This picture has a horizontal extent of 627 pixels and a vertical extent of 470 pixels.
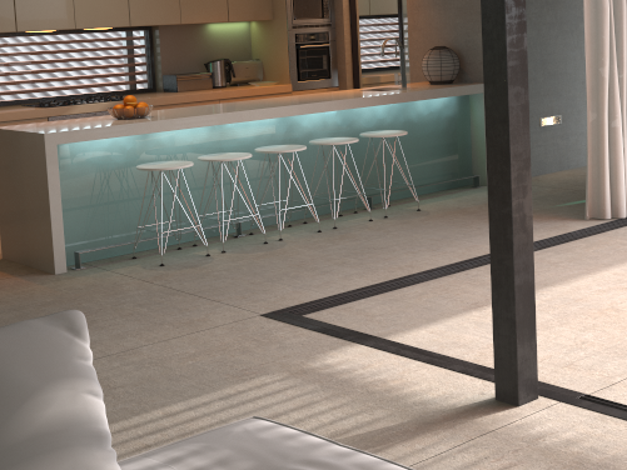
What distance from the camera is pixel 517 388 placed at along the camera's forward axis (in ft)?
14.2

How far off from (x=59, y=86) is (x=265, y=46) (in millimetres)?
2073

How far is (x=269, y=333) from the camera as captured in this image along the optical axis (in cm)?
557

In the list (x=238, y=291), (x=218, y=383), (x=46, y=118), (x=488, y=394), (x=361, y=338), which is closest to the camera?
(x=488, y=394)

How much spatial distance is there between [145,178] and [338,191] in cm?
174

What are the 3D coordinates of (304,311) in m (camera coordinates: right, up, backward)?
(-0.04, -0.40, -5.92)

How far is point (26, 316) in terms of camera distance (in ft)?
20.3

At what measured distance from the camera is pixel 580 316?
5563mm

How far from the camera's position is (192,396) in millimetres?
4720

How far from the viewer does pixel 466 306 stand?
19.3 ft

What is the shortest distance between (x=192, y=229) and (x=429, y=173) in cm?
246

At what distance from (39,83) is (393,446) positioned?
680 centimetres

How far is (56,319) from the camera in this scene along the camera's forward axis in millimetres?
2730

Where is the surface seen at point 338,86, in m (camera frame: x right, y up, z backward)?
(0.25, 1.49, -11.08)

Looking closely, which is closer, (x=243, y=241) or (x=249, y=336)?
(x=249, y=336)

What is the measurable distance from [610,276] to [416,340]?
5.14 feet

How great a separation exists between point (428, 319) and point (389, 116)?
361cm

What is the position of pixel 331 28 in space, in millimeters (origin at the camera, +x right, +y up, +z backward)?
(172, 2070, -10946)

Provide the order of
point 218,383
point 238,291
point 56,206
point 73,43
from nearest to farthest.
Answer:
point 218,383, point 238,291, point 56,206, point 73,43

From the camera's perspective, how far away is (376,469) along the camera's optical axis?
2.84m

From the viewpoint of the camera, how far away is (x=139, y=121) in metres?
7.46

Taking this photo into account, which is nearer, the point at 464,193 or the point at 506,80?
the point at 506,80

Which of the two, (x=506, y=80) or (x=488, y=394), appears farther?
(x=488, y=394)
